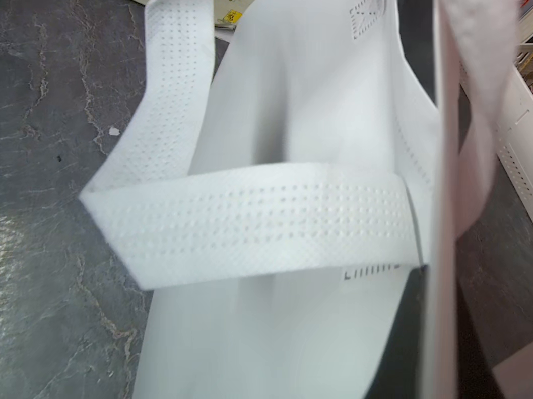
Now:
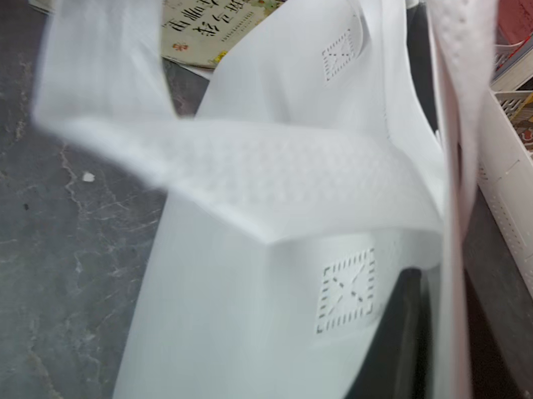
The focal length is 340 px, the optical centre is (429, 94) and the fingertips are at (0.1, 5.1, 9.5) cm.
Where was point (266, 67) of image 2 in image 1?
[284, 29]
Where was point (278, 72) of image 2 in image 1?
[298, 35]
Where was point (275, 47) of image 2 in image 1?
[292, 9]
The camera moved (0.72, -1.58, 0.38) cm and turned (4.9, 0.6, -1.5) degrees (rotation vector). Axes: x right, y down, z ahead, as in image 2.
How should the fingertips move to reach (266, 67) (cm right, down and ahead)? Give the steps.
Match in image 1: (284, 29)
Lens distortion: small, but non-square pixels can throw off triangulation
Depth ≈ 25.1 cm
Right of the camera = (x − centre x) × depth / focal length = (266 − 429) × 25.1 / 340 = -12.0 cm
Down from the camera = (y − centre y) × depth / focal length = (67 − 94) × 25.1 / 340 = -2.0 cm
From the fingertips = (right, down, depth) − fingertips = (-12.0, -2.0, 25.1) − (0.1, 5.1, 9.5) = (-12.1, -7.1, 15.6) cm
If I closed now, would that point be between the fingertips? no
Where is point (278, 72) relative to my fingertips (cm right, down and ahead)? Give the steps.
Match in image 1: (298, 35)
Lens distortion: small, but non-square pixels can throw off triangulation
Depth ≈ 24.3 cm
Right of the camera ≈ -10.8 cm
Down from the camera ≈ -1.4 cm
From the fingertips = (right, down, depth) − fingertips = (-10.8, -1.4, 24.3) − (0.1, 5.1, 9.5) = (-10.9, -6.5, 14.8) cm
If I closed now, would that point be between the fingertips? no
